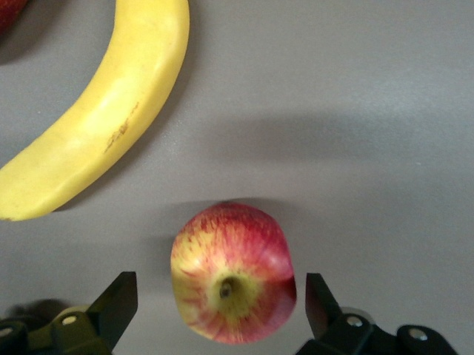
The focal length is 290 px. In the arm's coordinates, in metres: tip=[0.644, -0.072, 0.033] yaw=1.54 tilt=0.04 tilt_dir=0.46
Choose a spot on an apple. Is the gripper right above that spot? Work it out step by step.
Apple: pixel (233, 274)
Going straight down, the gripper lands at: (221, 289)
Gap right in the image ≈ 0.007 m
Gap up in the image ≈ 0.018 m
Image right, in the arm's axes = (cos(yaw), sin(yaw)) = (cos(1.54), sin(1.54)) = (0.031, 1.000)
Image up, in the arm's axes = (-sin(yaw), cos(yaw)) = (-1.000, 0.031)
Move = gap right · image right + gap up · image up = 0.007 · (0.031, 1.000) + 0.018 · (-1.000, 0.031) = (-0.018, 0.008) m
Target = tip + move = (0.644, -0.072) + (-0.018, 0.008) = (0.626, -0.064) m
Distance to move = √((-0.018)² + 0.008²) = 0.01970 m
Lined up (within 0.02 m)? 0.01970 < 0.02, so yes
